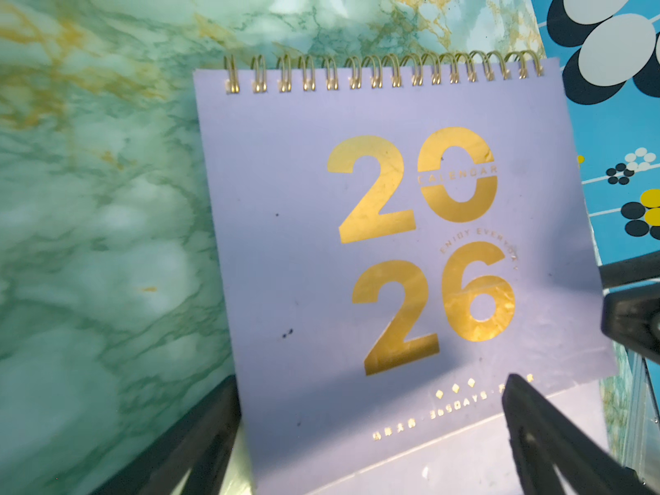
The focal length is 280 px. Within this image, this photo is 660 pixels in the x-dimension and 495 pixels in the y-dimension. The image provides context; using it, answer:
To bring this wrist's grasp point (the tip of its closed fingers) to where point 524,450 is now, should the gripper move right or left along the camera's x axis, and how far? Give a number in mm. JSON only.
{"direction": "right", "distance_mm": 45}

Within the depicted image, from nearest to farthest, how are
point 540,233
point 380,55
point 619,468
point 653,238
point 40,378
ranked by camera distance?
point 619,468 < point 40,378 < point 540,233 < point 380,55 < point 653,238

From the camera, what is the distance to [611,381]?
1.124ft

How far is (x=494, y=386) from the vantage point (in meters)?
0.111

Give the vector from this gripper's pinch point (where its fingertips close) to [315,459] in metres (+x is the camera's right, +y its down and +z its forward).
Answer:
(-0.018, 0.024, 0.006)

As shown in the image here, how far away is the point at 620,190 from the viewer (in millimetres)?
374

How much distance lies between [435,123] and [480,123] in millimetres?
22

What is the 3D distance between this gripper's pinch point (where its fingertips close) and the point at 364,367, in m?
0.009

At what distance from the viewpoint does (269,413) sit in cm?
9.9

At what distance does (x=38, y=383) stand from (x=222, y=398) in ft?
0.140

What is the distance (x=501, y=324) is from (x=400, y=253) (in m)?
0.053

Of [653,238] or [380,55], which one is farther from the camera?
[653,238]

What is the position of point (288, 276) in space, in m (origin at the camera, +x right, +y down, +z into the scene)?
(-0.013, 0.009, 0.101)

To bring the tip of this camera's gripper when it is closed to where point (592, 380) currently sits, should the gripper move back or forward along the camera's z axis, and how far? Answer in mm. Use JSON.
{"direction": "forward", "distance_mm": 21}

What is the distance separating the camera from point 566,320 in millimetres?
114

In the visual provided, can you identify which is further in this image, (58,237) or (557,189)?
(557,189)

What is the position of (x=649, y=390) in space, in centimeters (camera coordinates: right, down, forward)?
(58.0, 24.6, 44.0)

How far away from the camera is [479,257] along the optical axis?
0.356 ft

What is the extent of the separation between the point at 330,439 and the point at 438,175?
3.99 inches

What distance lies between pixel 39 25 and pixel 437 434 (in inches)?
6.96

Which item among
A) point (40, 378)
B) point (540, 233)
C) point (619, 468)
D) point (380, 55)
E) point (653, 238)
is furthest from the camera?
point (653, 238)

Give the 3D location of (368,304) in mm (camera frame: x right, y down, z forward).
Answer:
(16, 20, 105)

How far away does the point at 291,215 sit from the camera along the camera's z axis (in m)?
0.101

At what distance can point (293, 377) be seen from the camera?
0.101m

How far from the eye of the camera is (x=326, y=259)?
0.337 feet

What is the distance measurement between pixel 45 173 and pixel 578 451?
148 mm

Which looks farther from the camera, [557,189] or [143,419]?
[557,189]
